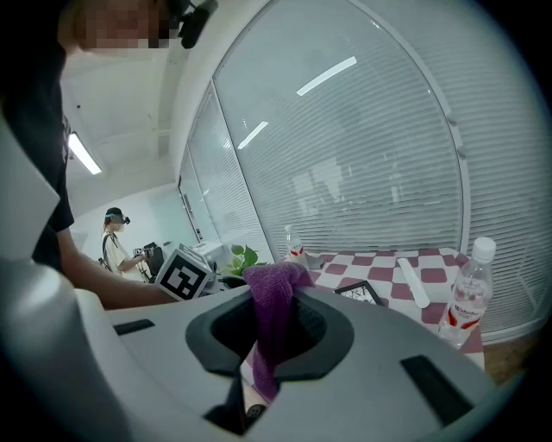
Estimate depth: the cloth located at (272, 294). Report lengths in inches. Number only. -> 2.9
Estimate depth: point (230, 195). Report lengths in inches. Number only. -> 45.7
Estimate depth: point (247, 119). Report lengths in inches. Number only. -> 28.7
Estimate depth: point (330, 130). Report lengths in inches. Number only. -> 18.0
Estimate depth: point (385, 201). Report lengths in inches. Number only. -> 16.1
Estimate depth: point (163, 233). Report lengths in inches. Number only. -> 108.9
